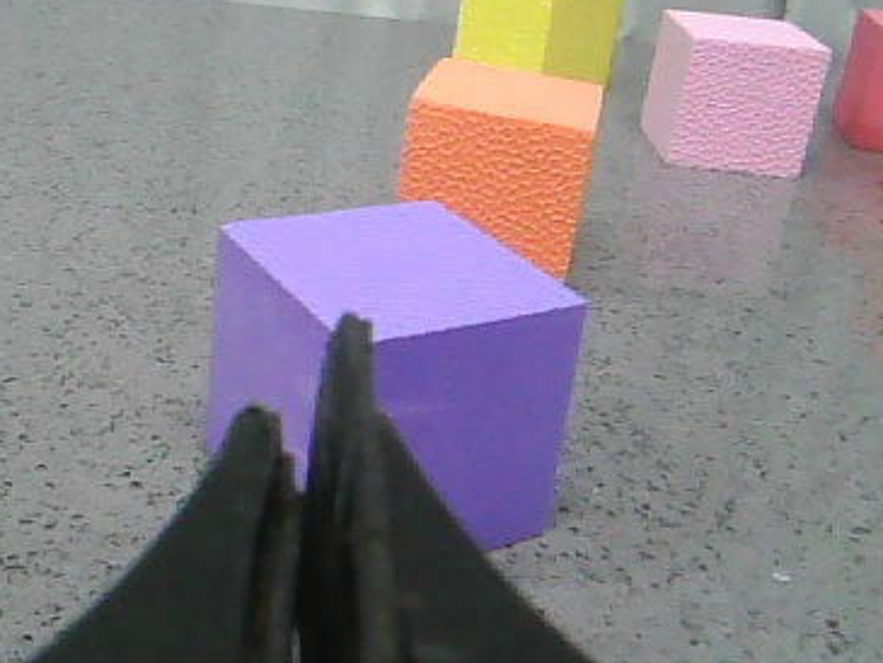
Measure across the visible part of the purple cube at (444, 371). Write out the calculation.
Actual span: about 8.1 cm
Endpoints: (213, 335), (572, 392)
Span in pixels = sqrt((572 - 213)^2 + (392 - 335)^2) = 363 px
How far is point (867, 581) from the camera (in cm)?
26.8
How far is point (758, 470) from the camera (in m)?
0.306
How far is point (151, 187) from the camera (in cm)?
45.0
